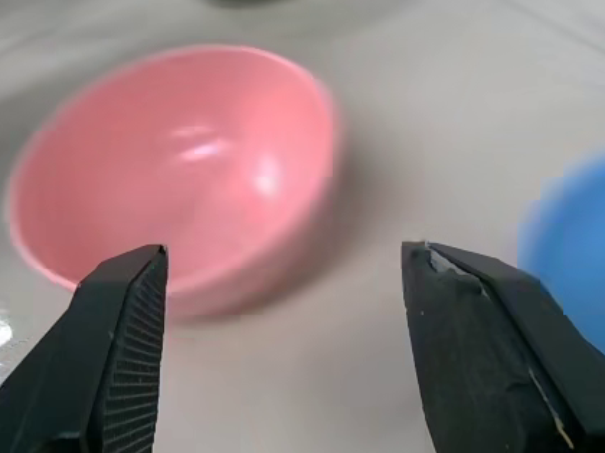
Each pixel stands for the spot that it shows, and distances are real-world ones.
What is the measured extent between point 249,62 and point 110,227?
0.096 m

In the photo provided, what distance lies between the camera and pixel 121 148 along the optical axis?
0.258 meters

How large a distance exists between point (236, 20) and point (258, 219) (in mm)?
180

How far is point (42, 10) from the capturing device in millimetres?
416

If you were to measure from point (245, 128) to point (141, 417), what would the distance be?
0.667 ft

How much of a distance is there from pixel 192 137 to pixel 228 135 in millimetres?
19

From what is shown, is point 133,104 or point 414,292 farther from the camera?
point 133,104

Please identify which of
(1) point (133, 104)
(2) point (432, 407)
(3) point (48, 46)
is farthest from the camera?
(3) point (48, 46)

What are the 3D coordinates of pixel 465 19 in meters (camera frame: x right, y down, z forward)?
(0.094, -0.121, 0.337)

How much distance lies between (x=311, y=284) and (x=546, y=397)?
0.584 ft

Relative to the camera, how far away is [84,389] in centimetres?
6.0

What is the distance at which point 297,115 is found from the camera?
0.799 feet

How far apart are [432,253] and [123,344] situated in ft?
0.174

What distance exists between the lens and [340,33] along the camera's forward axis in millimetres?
344

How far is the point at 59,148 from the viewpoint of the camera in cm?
23.7

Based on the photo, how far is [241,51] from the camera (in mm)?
244

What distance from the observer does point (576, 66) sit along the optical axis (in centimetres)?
30.3

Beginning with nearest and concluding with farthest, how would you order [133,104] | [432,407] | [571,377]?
[571,377] → [432,407] → [133,104]

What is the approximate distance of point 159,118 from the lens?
0.263 m

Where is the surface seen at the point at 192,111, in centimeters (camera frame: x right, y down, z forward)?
(-5.3, -5.5, 26.6)

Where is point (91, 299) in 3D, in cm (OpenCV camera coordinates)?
(-2.8, 1.0, 7.2)

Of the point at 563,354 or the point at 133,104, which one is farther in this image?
the point at 133,104

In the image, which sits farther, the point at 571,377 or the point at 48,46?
the point at 48,46
